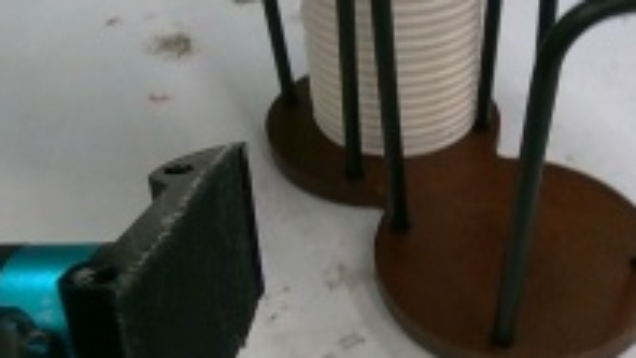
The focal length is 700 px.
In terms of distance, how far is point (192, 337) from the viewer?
9.0cm

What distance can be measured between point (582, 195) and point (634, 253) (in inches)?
1.40

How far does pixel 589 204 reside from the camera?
0.869ft

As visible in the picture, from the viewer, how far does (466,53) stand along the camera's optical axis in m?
0.282

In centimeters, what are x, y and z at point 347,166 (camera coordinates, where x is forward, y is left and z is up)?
(29.0, -1.3, 0.5)

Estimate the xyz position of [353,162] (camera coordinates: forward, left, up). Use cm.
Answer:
(28.7, -1.5, 0.6)

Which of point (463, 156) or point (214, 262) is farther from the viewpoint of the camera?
point (463, 156)

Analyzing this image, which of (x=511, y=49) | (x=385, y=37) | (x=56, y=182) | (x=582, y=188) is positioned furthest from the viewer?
(x=511, y=49)

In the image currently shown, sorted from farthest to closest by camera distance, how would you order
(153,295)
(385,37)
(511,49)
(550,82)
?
(511,49) → (385,37) → (550,82) → (153,295)

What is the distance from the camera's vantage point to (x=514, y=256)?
0.633 ft

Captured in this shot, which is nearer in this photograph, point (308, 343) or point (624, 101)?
point (308, 343)

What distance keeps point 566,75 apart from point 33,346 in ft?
1.085

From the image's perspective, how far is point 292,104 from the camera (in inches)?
13.22

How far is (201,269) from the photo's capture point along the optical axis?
95 millimetres

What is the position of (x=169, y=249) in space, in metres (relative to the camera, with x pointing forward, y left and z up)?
(0.086, 0.017, -0.008)

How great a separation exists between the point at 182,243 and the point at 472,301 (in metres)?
0.163

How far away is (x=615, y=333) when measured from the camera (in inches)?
8.53

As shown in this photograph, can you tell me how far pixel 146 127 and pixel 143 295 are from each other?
284 millimetres

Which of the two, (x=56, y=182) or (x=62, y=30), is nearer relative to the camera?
(x=56, y=182)

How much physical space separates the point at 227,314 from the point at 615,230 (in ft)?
0.641

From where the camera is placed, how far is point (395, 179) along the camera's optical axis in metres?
0.249

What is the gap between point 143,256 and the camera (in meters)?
0.081

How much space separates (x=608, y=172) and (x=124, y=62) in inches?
10.31
